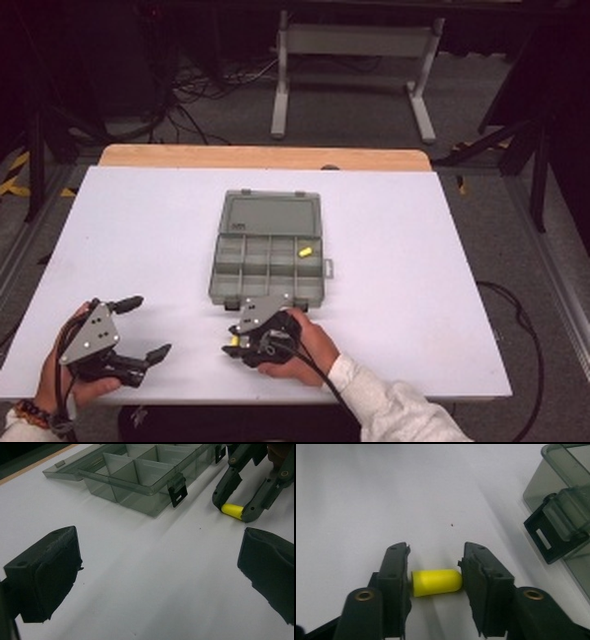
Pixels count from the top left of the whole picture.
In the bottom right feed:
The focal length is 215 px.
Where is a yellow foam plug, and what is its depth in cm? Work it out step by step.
Location: (435, 581)
Edges: (436, 569), (437, 594)
Span in pixels = √((437 − 436)² + (594 − 569)²) = 25 px
Real span ≈ 1.2 cm
Depth = focal length × real span / span in pixels = 215 × 1.2 / 25 = 10.3 cm
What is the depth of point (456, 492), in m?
0.145
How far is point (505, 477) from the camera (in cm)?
15.3
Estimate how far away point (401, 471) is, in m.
0.157
